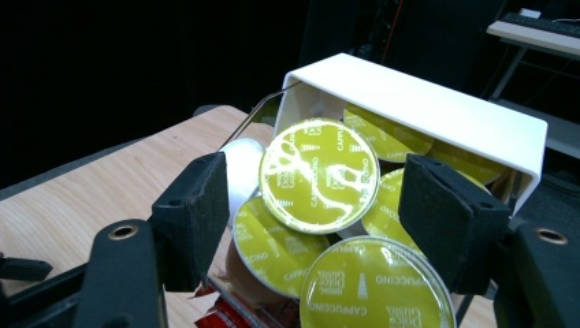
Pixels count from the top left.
In image terms, the vertical direction the capsule lid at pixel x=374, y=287 must move to reach the yellow-lidded cappuccino capsule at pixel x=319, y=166 is up.
Which way the white box at pixel x=490, y=130 moves to reach the yellow-lidded cappuccino capsule, left or right in the image: left.
compared to the white box at pixel x=490, y=130, the capsule lid is more to the left in this shot.
Vertical direction of the capsule lid from the white box at pixel x=490, y=130 in the frame: down
